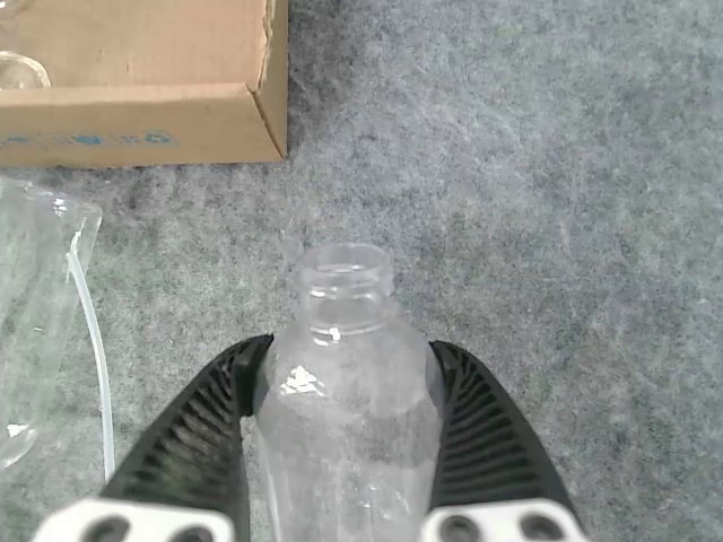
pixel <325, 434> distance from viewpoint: 12.0 centimetres.
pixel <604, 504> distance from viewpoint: 17.2 centimetres.
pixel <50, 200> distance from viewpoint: 19.9 centimetres.
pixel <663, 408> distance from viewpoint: 17.4 centimetres.
